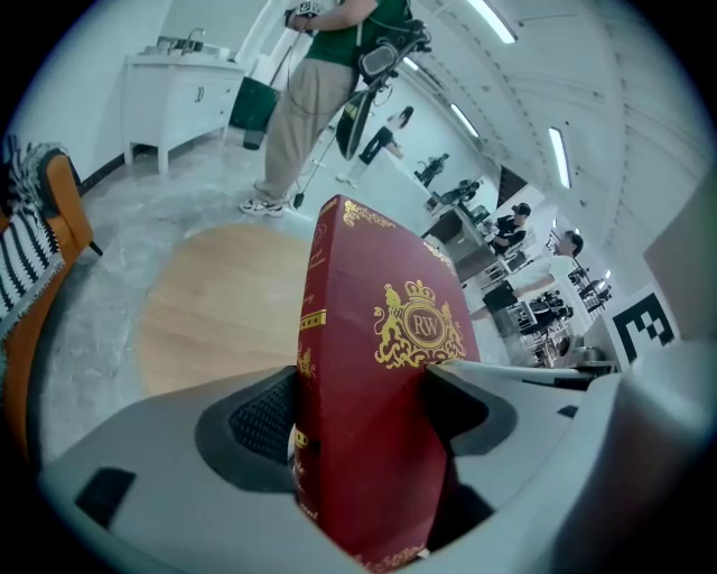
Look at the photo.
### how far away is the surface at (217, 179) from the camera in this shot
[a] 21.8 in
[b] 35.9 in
b

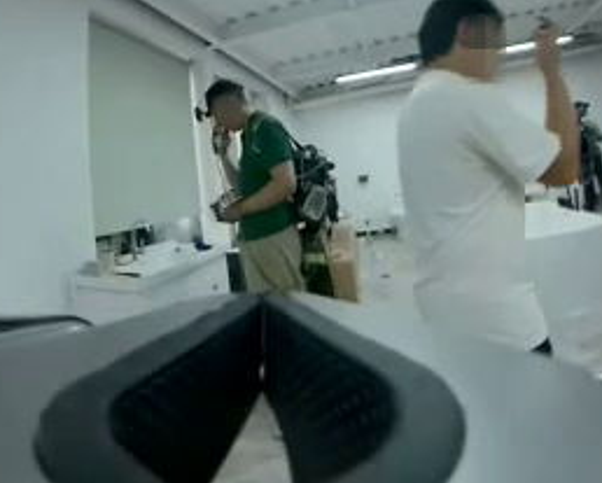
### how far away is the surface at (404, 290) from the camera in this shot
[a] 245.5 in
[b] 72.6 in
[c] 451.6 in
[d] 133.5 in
d

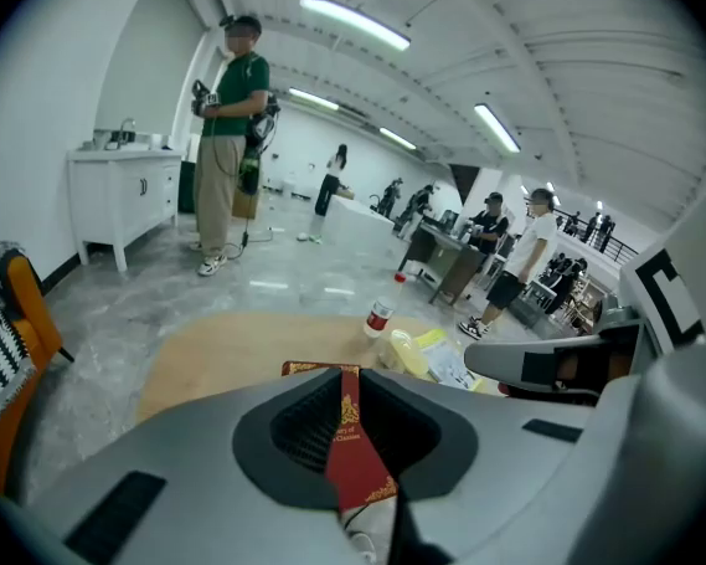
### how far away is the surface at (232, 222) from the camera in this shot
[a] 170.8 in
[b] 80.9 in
b

